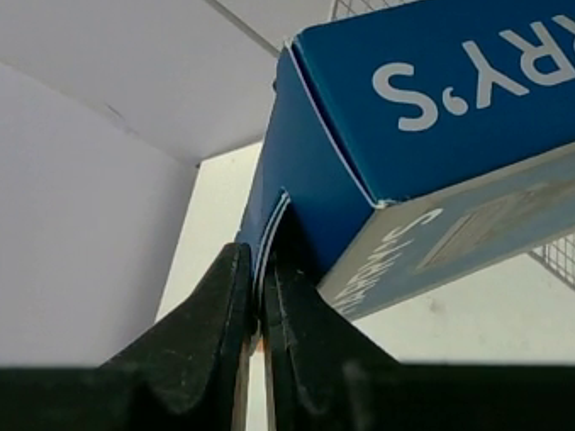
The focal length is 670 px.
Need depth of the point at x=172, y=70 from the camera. approx. 83.5 cm
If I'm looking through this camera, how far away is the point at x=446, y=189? approx. 9.8 cm
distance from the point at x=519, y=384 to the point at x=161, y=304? approx. 96.5 cm
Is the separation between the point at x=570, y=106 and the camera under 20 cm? yep
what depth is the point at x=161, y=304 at approx. 97.1 cm
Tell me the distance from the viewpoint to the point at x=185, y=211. approx. 108.7 cm
